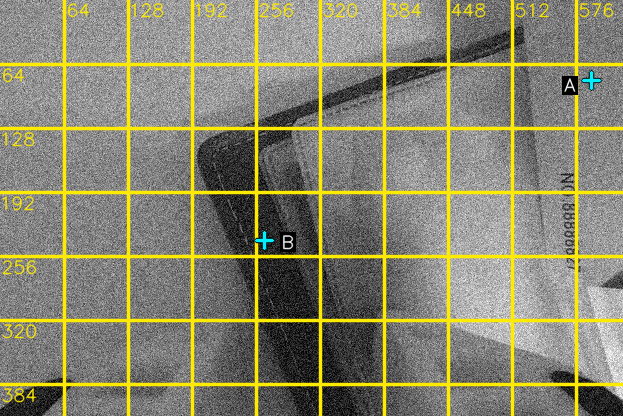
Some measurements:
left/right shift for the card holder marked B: left by 0.010 m
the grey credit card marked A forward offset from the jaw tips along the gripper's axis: 0.012 m
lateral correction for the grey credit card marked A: right
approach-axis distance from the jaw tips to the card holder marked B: 0.009 m
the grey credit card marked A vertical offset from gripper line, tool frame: up by 0.054 m
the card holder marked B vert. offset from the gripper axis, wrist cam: up by 0.019 m
